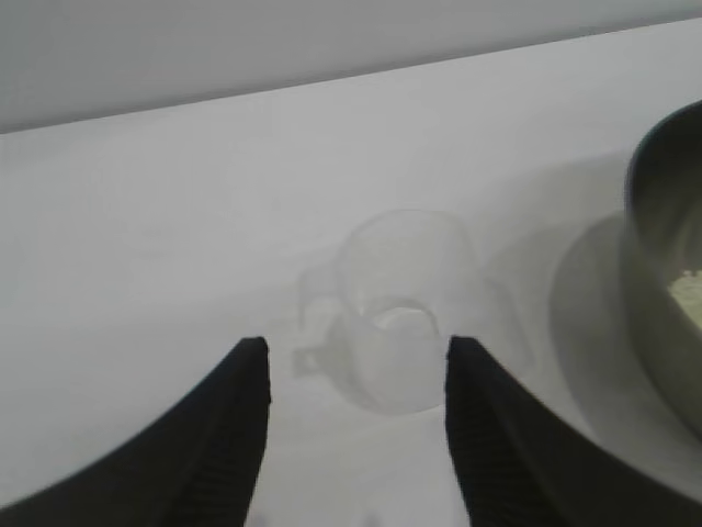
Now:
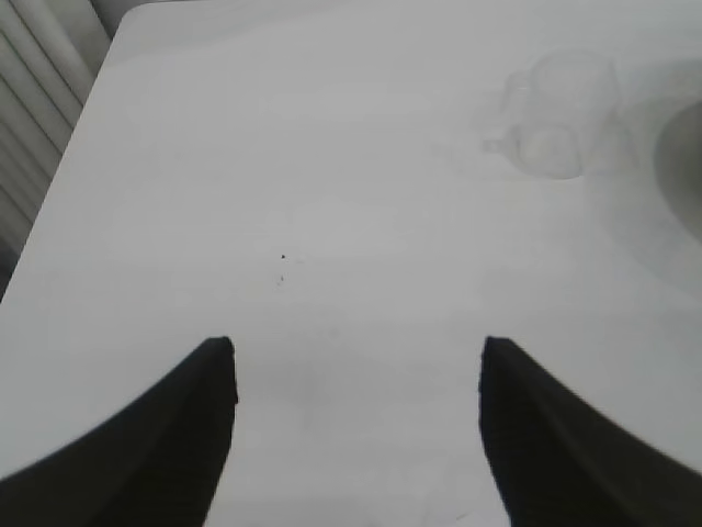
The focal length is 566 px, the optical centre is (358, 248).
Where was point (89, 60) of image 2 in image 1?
out of view
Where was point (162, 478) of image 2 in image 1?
on the gripper
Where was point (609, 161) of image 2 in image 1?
hidden
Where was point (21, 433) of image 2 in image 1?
out of view
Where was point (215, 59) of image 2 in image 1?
out of view
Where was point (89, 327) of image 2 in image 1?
out of view
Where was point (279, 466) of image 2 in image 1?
out of view
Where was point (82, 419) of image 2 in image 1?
out of view
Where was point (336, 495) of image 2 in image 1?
out of view
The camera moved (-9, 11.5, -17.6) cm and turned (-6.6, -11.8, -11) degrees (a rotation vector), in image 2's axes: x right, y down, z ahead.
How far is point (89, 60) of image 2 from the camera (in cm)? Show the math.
Match in image 1: out of view, so can't triangulate
Depth by eye: about 70.2 cm
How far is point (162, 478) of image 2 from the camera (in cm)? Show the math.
Match in image 1: it moves with the camera, so can't triangulate
Depth by eye: about 8.2 cm
